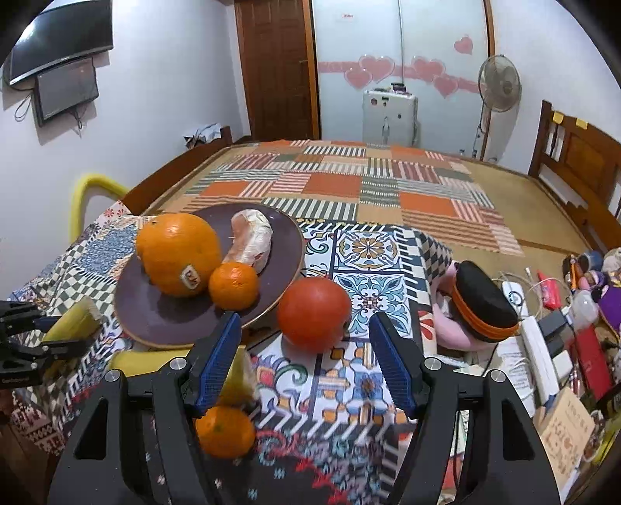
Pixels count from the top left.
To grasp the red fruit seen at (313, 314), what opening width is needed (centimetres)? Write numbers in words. four centimetres
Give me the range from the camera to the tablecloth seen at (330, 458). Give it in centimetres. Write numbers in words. ten centimetres
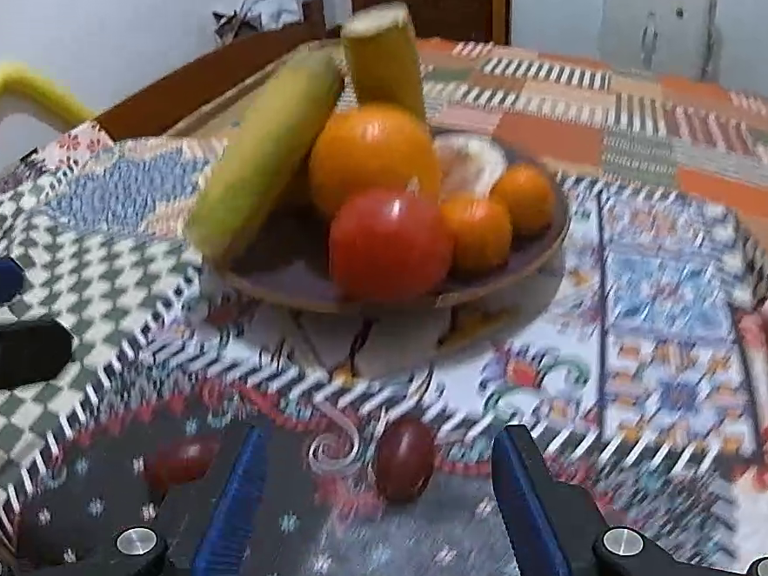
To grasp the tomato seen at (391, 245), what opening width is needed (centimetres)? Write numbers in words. five centimetres
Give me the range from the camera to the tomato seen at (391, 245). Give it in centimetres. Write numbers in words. nineteen centimetres
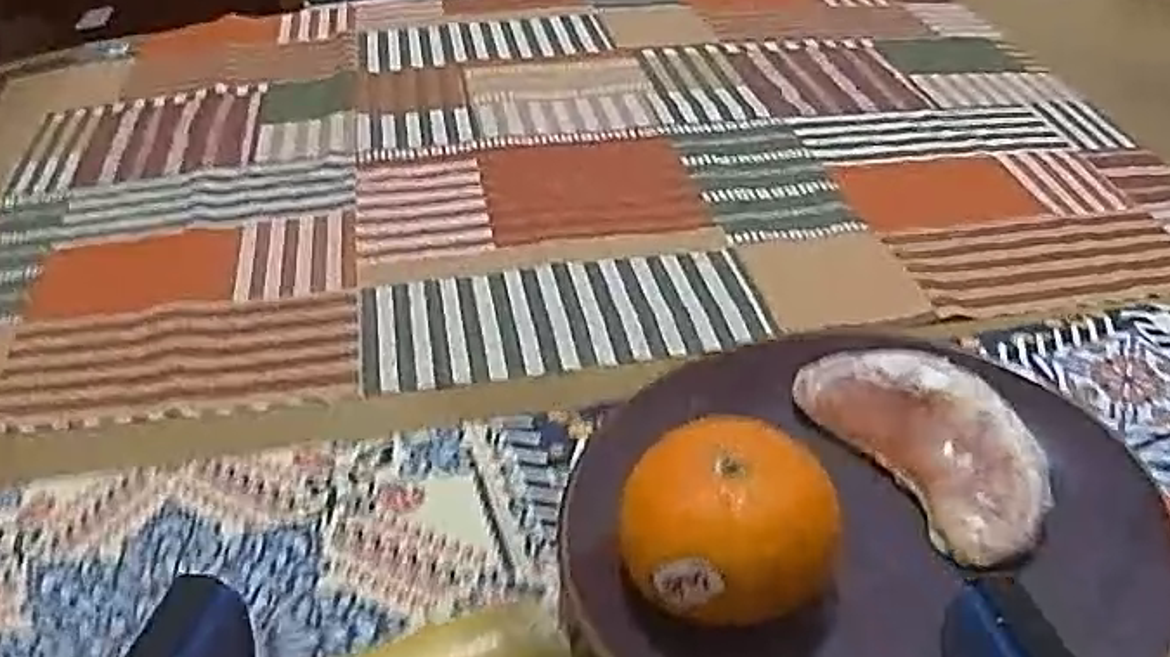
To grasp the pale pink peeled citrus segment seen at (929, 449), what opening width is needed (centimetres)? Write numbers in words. five centimetres
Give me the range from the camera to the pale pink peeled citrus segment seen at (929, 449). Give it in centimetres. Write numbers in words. thirty-four centimetres
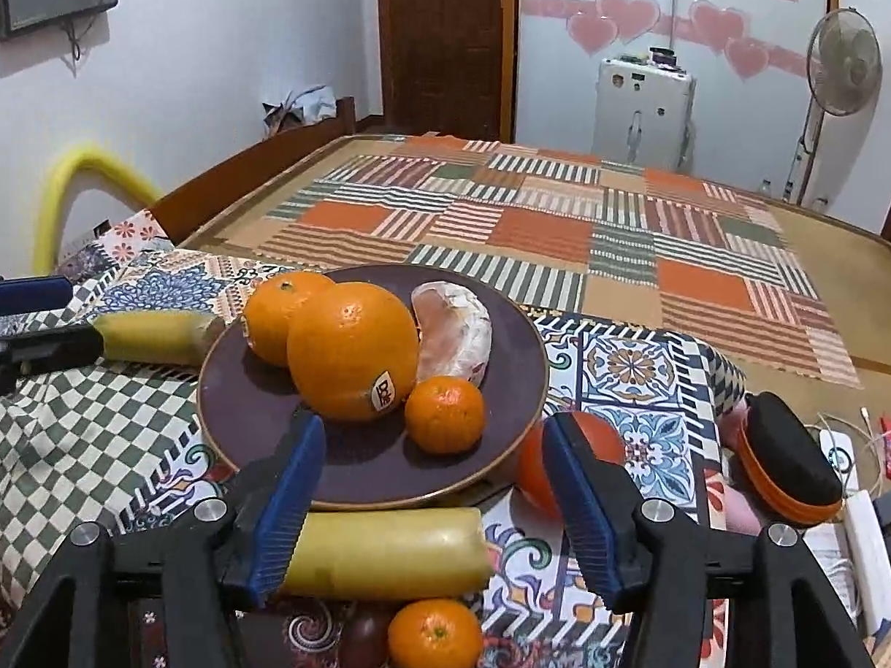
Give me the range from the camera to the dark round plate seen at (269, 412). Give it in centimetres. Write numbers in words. twenty-three centimetres
